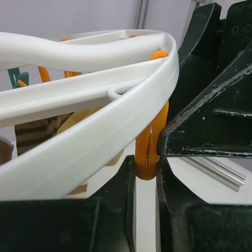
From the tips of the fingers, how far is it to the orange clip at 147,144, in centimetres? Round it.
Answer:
3cm
